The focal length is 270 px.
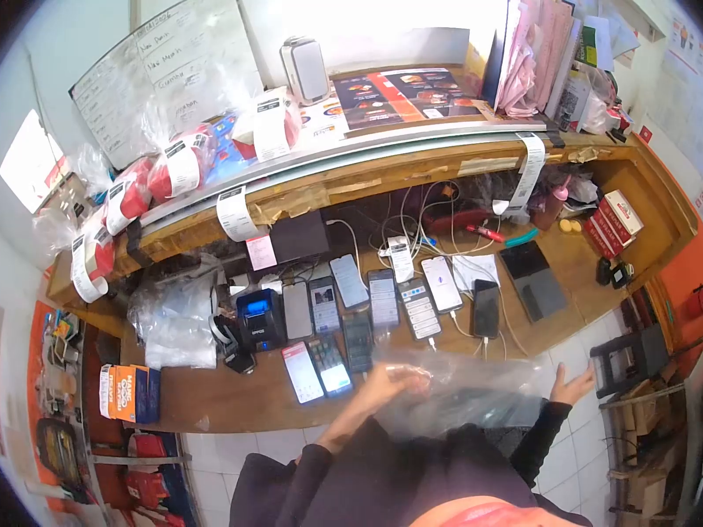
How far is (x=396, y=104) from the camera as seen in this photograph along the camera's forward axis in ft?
1.710

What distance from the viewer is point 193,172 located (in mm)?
392

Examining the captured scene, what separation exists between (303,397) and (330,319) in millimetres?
226

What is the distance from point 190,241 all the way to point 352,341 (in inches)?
18.13

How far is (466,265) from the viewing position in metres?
0.748

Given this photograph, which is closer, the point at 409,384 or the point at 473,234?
the point at 409,384

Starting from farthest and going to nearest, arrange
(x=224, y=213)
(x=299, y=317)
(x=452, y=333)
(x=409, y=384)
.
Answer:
(x=299, y=317) → (x=452, y=333) → (x=224, y=213) → (x=409, y=384)

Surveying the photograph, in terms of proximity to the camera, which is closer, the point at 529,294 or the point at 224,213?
the point at 224,213

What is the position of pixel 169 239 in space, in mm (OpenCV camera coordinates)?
(-351, -47, 430)

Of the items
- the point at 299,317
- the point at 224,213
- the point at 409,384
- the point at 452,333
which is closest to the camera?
the point at 409,384

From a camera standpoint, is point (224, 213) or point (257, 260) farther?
point (257, 260)

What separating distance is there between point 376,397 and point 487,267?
56.3 cm

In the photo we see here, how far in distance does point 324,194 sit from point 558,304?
752mm

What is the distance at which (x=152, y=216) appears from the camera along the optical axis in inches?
17.14

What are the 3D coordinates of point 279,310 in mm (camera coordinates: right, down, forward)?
(-202, 130, 726)

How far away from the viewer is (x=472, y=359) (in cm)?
61.0

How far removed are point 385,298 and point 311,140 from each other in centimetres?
44.7

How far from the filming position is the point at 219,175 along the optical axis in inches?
18.76

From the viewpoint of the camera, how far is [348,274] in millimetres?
778

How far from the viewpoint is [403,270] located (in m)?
0.749

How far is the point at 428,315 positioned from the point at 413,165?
404 millimetres

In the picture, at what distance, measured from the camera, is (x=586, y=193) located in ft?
2.117

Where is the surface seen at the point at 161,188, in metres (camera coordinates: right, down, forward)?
(-0.371, -0.147, 0.414)
